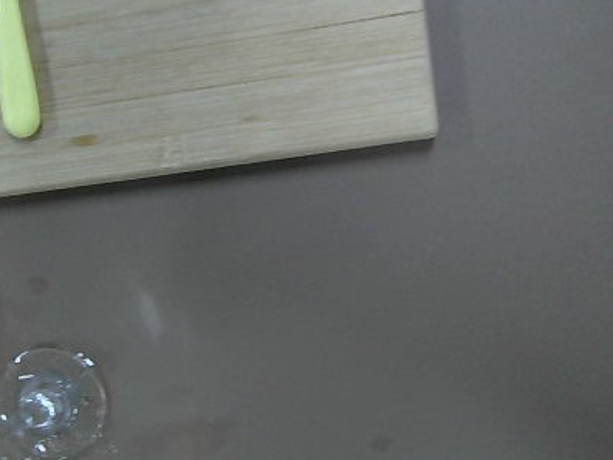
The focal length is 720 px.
Query: What's the distance to the point at (x=378, y=45) from the camera position?
Result: 38.1 cm
Query: So how far away from us is the point at (x=138, y=75) in this picture?
Result: 39.5 cm
Query: Depth estimate for the point at (x=296, y=357), please.
Result: 40.5 cm
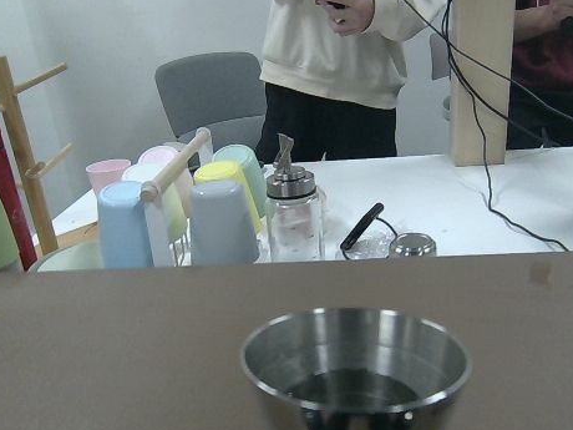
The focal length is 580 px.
Query: What's the distance to the point at (x=557, y=233) from the camera position?
Result: 89.1 cm
Query: So how far away from us is the point at (x=549, y=259) in this picture?
Result: 63.8 cm
Query: Depth estimate for the point at (x=250, y=252), please.
Result: 77.5 cm
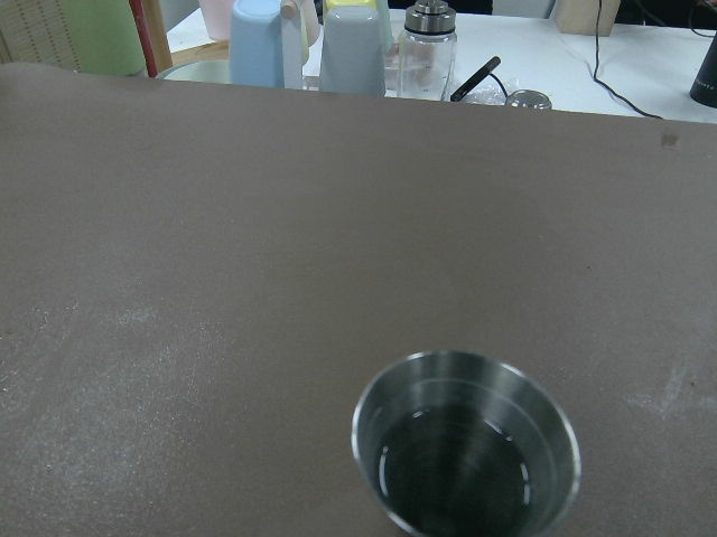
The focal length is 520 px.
Query: What's the distance to the point at (x=412, y=470) from the camera position?
Result: 13.4 cm
Query: So how far away from us is the point at (x=121, y=225) in this picture?
Result: 35.1 cm
Query: Depth estimate for the point at (x=372, y=44), please.
Result: 53.2 cm
